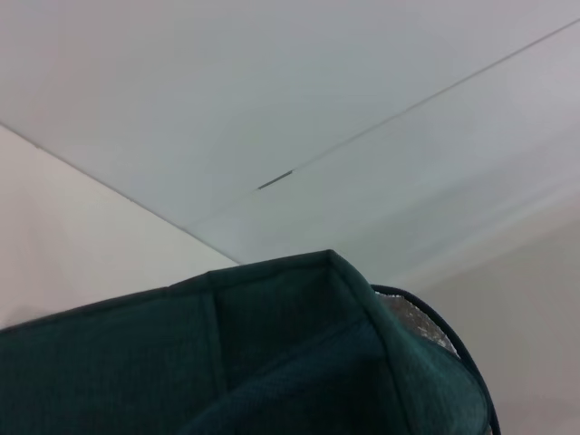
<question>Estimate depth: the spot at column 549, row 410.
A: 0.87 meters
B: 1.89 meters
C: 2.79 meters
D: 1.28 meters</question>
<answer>D</answer>
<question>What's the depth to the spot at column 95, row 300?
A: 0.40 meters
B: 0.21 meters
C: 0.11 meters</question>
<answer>A</answer>
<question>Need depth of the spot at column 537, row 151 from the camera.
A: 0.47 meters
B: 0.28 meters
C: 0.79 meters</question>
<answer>C</answer>
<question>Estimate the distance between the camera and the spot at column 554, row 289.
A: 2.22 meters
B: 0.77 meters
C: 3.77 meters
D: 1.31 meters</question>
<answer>D</answer>
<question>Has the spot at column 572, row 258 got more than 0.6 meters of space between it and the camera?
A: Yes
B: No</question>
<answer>A</answer>
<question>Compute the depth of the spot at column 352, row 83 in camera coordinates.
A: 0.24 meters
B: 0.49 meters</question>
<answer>B</answer>
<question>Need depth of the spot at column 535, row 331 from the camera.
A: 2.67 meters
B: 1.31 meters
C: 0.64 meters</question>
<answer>B</answer>
